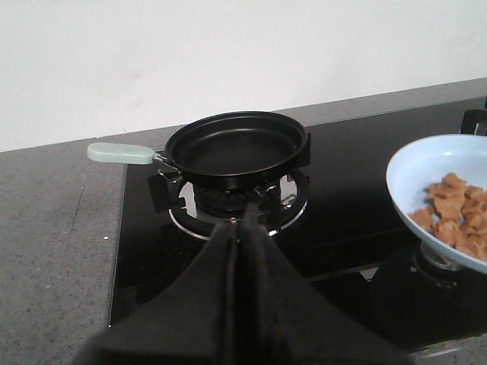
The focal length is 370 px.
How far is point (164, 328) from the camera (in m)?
0.06
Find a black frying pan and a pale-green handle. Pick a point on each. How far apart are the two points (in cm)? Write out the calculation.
Black frying pan: pixel (237, 151), depth ≈ 47.2 cm
Pale-green handle: pixel (100, 151), depth ≈ 36.5 cm
Gap in the image plane ≈ 13.2 cm
Depth gap = 47.2 - 36.5 = 10.7 cm
Distance = sqrt(gap in the image plane^2 + depth gap^2) = sqrt(13.2^2 + 10.7^2) = 17.0 cm
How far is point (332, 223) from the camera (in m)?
0.42
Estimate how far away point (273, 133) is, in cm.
48.1
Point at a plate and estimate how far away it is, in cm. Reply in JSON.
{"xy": [420, 165], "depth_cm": 38.2}
